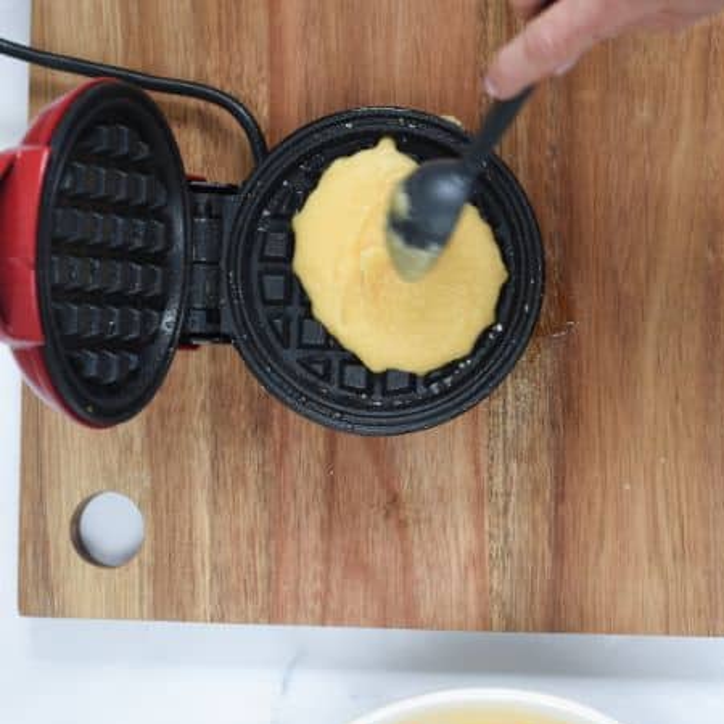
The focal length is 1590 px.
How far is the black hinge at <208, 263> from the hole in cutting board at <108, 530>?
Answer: About 0.127 m apart.
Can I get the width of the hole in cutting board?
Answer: Something like 0.030 m.
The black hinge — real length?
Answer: close to 0.060 m
